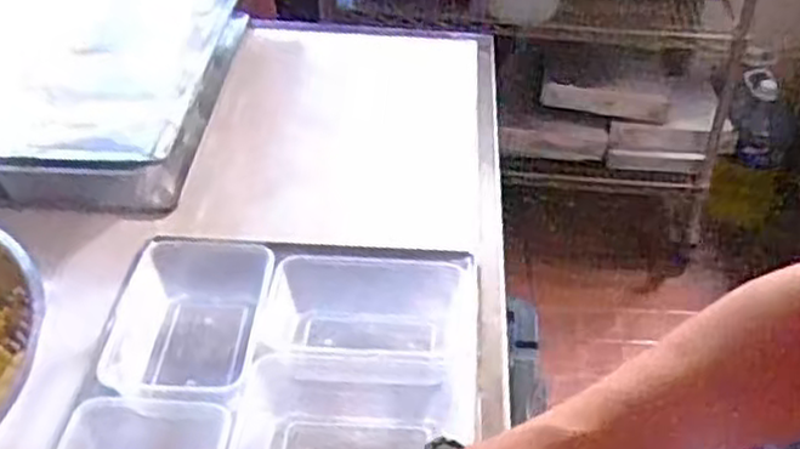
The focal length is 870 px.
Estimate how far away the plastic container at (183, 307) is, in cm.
78.2
